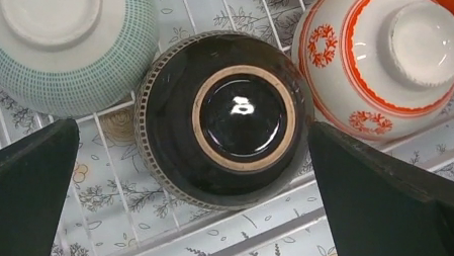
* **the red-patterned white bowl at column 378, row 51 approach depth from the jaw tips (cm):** 7.8
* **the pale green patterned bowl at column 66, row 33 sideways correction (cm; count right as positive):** -6.7
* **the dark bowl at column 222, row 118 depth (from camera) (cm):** 19.7
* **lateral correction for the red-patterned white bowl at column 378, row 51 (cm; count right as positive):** +10.6
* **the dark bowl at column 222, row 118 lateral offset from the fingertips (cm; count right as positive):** +1.4
